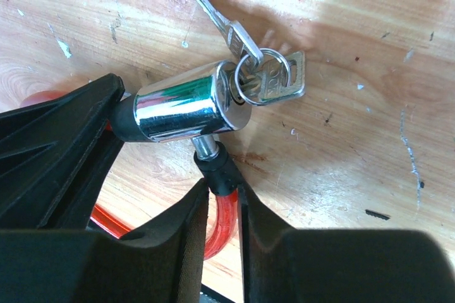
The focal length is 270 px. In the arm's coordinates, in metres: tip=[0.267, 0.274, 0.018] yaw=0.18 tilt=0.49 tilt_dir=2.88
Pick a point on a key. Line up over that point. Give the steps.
Key: at (241, 44)
Where the gripper would land: (224, 185)
Gap right in the picture ≈ 0.010 m
Gap up in the picture ≈ 0.078 m
Picture right, in the arm's axes = (cos(yaw), sin(yaw)) = (cos(0.18), sin(0.18)) = (0.984, 0.179)
Picture up, in the arm's axes = (-sin(yaw), cos(yaw)) = (-0.179, 0.984)
Move = gap right × picture right + gap up × picture up = 0.010 × (0.984, 0.179) + 0.078 × (-0.179, 0.984) = (-0.004, 0.079) m
Goal = tip + move = (0.267, 0.274) + (-0.004, 0.079) = (0.263, 0.353) m
Distance to move = √((-0.004)² + 0.079²) = 0.079 m
Lined up to begin with (within 0.02 m)? 0.079 ≥ 0.02, so no
